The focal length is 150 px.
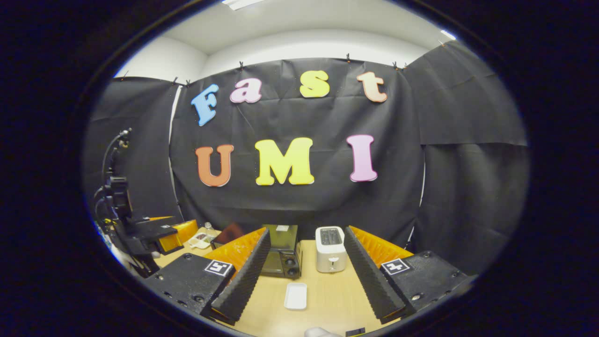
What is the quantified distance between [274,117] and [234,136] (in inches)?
11.65

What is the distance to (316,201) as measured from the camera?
0.836 meters

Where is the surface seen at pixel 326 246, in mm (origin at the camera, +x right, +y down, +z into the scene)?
(94, 311, 482)

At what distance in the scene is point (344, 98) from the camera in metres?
0.819

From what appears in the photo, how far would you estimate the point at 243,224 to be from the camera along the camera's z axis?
0.652m

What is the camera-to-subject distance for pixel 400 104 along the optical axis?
77.5 cm

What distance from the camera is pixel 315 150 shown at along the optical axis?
845 mm

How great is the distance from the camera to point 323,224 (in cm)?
83.7

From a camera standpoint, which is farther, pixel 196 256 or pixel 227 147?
pixel 227 147

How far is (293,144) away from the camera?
0.859m

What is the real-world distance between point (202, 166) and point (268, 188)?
1.625 ft

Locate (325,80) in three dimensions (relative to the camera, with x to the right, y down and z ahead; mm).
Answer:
(166, -703, 828)

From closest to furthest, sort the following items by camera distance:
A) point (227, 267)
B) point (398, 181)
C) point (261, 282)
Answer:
point (227, 267) < point (261, 282) < point (398, 181)

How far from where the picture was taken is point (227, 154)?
0.869m

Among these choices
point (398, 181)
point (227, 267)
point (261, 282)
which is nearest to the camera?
point (227, 267)

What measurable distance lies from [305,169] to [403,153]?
2.087 ft

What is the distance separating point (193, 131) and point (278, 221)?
3.014ft

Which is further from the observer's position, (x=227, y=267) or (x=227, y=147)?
(x=227, y=147)

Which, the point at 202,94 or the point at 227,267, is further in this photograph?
the point at 202,94

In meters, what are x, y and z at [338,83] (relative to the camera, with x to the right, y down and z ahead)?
(0.254, -0.679, 0.822)

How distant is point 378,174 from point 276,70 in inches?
41.32

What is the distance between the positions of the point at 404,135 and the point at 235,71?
52.76 inches

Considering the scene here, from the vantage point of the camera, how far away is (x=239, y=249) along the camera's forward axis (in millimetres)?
97
